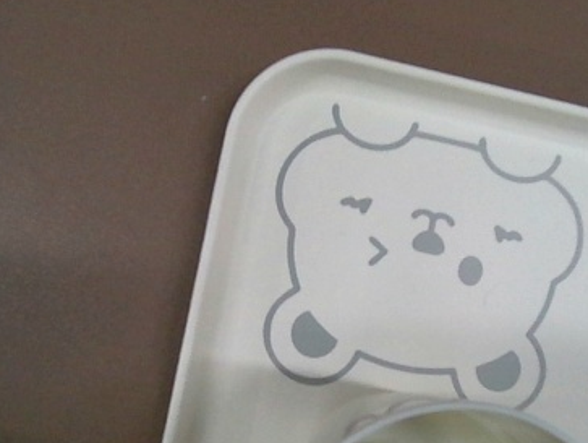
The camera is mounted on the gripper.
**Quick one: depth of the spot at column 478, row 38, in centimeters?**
Roughly 21.7 cm

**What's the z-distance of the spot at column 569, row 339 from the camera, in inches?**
Roughly 7.9 in

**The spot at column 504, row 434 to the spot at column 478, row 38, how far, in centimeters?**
Roughly 13.3 cm

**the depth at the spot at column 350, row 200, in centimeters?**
Roughly 20.5 cm

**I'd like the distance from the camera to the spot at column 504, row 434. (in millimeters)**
Roughly 195 mm

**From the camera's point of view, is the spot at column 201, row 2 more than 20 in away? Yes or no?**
No

